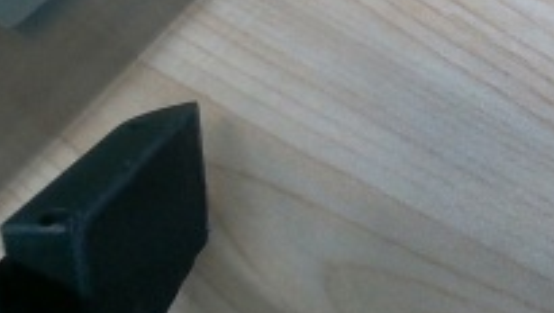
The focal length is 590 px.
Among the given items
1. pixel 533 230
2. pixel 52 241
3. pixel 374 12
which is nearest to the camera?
pixel 52 241

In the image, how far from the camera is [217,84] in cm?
11.8

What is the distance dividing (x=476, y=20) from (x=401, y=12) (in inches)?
0.62

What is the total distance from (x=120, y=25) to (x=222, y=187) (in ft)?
0.143

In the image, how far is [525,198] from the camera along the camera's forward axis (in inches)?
3.88

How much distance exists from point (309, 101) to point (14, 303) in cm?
6.2

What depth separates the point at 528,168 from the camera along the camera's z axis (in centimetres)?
10.1

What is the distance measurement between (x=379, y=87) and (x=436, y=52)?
0.046 ft

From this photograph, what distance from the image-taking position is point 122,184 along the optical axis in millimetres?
73

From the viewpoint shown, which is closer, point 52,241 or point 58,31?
point 52,241

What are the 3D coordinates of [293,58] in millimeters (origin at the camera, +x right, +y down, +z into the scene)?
(4, -20, 118)

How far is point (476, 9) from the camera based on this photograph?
0.116 metres

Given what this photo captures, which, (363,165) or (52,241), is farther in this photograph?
(363,165)

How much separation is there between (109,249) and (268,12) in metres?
0.069

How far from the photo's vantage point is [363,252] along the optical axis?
100mm

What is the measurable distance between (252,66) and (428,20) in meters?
0.037

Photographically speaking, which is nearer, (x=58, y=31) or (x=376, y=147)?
(x=376, y=147)

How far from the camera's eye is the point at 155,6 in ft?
0.417

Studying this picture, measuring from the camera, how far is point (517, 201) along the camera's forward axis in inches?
3.89

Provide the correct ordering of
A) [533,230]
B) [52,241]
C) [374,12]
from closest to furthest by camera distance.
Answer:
[52,241]
[533,230]
[374,12]

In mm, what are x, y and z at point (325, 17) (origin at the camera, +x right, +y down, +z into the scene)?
(10, -29, 120)

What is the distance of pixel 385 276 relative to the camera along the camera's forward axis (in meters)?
0.098

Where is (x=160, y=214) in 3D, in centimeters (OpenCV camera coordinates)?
(-1.5, 0.7, 8.1)
